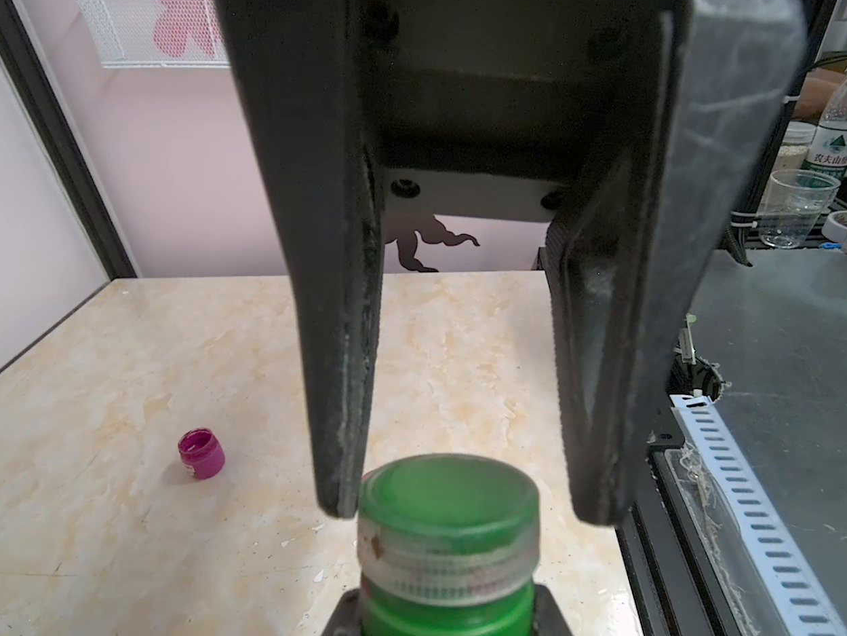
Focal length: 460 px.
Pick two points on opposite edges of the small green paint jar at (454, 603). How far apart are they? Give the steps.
Actual size ≈ 2.9 cm
Edge pixels: (361, 603), (532, 603)
Size in pixels = 532 - 361 = 171 px
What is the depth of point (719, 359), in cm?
52.8
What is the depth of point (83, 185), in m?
0.711
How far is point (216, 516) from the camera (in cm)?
39.5
